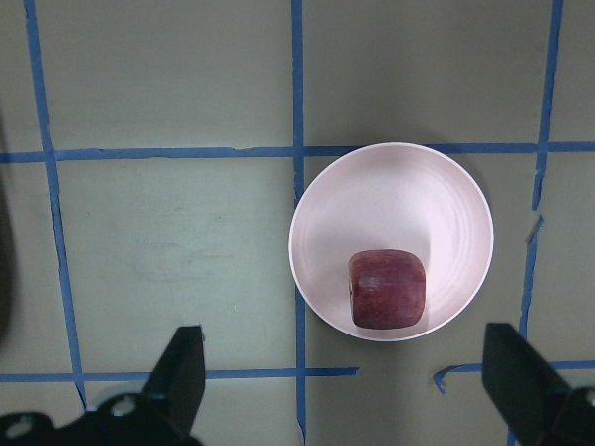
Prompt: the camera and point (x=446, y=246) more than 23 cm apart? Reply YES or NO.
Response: YES

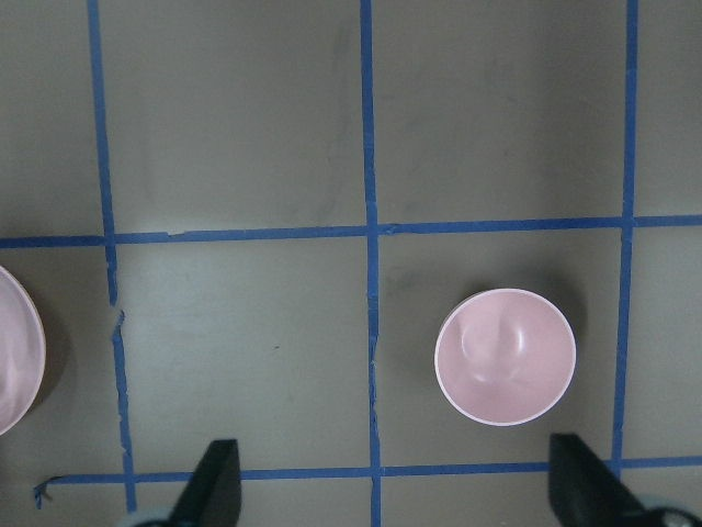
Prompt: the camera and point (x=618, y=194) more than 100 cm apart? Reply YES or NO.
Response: NO

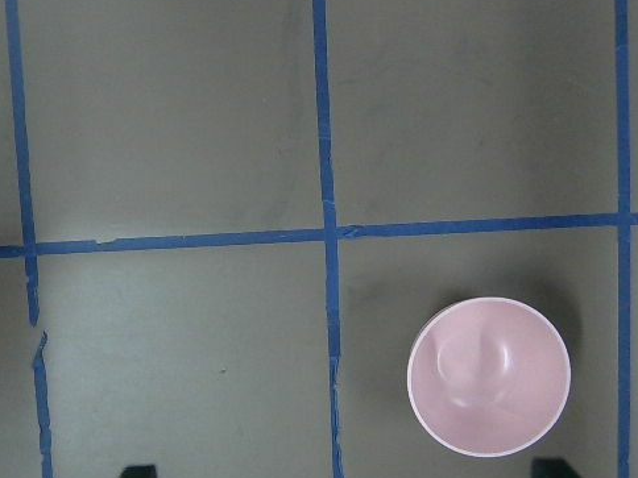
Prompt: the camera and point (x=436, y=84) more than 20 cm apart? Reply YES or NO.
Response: YES

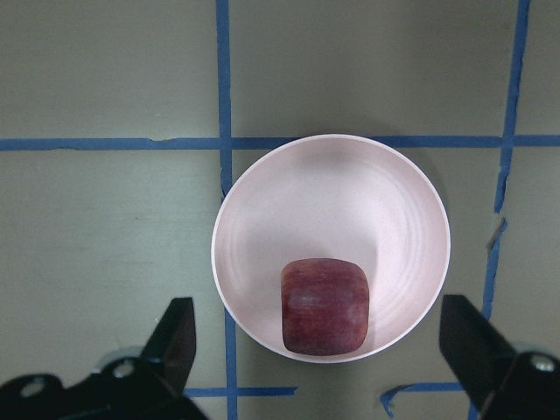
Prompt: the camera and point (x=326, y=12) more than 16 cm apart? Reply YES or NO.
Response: YES

